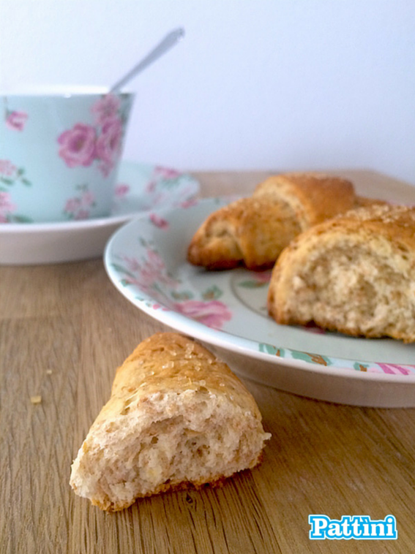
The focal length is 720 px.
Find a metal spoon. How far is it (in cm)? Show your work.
Pixel: (151, 57)
Opposite edges: (110, 92), (184, 29)
Size in the image = √((184 − 110)² + (92 − 29)²) = 97 px
Real size ≈ 4.9 cm
Distance from the camera = focal length × real size ÷ size in the image = 720 × 4.9 ÷ 97 = 36.4 cm
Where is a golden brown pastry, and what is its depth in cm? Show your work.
Pixel: (168, 426)
Opposite edges: (73, 487), (238, 379)
Size in the image = √((238 − 73)² + (487 − 379)²) = 197 px
Real size ≈ 6.2 cm
Distance from the camera = focal length × real size ÷ size in the image = 720 × 6.2 ÷ 197 = 22.7 cm
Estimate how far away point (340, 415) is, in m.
0.248
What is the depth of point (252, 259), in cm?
33.6
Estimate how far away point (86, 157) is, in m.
0.338
